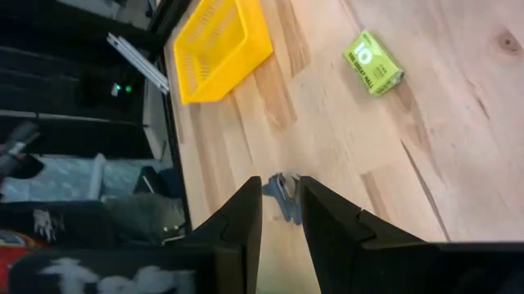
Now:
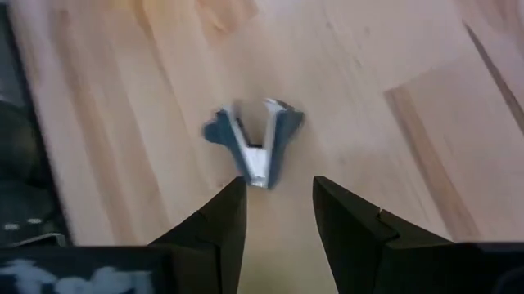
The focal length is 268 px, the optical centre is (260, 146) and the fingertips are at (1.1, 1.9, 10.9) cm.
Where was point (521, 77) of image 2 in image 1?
[431, 178]
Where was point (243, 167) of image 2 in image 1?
[284, 211]
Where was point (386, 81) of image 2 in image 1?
[362, 168]
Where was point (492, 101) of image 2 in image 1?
[417, 189]
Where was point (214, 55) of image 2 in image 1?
[274, 141]
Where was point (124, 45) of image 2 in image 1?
[227, 127]
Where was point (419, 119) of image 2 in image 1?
[379, 193]
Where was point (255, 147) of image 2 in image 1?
[291, 199]
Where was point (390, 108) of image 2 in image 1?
[363, 184]
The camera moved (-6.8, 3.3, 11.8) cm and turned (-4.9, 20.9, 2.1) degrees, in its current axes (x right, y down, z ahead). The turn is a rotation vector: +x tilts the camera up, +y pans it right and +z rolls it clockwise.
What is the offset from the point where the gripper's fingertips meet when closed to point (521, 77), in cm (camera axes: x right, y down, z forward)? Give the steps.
Match in image 1: (431, 178)
Lens distortion: small
Corrected for the turn = (431, 178) rotated by (4.9, -20.9, -2.1) degrees = (315, 148)
Shift in x = 315 − 521 = -206 px
Pixels from centre = 315 − 260 = 55 px
Depth = (focal length × move right − pixels from centre × move ahead) / shift = (268 × (-6.8) − 55 × 11.8) / (-206) = (-1822.4 − 649) / (-206) = -2471.4 / (-206) = 12.0 cm
Right of the camera = (x − centre x) × depth / focal length = (521 − 260) × 12.0 / 268 = 11.7 cm
Down from the camera = (y − centre y) × depth / focal length = (77 − 146) × 12.0 / 268 = -3.1 cm
From the fingertips = (right, down, depth) − fingertips = (11.7, -3.1, 12.0) − (1.1, 1.9, 10.9) = (10.6, -5.0, 1.1) cm
Would closing now pinch that exact spot? no
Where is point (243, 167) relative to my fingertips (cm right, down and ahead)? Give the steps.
Match in image 1: (284, 211)
Lens distortion: small
Corrected for the turn = (284, 211) rotated by (4.9, -20.9, -2.1) degrees = (187, 190)
Shift in x = 187 − 243 = -56 px
Pixels from centre = 187 − 260 = -73 px
Depth = (focal length × move right − pixels from centre × move ahead) / shift = (268 × (-6.8) − (-73) × 11.8) / (-56) = (-1822.4 − (-861.4)) / (-56) = -961 / (-56) = 17.2 cm
Right of the camera = (x − centre x) × depth / focal length = (243 − 260) × 17.2 / 268 = -1.1 cm
Down from the camera = (y − centre y) × depth / focal length = (167 − 146) × 17.2 / 268 = 1.3 cm
From the fingertips = (right, down, depth) − fingertips = (-1.1, 1.3, 17.2) − (1.1, 1.9, 10.9) = (-2.2, -0.6, 6.3) cm
Would closing now pinch that exact spot? no
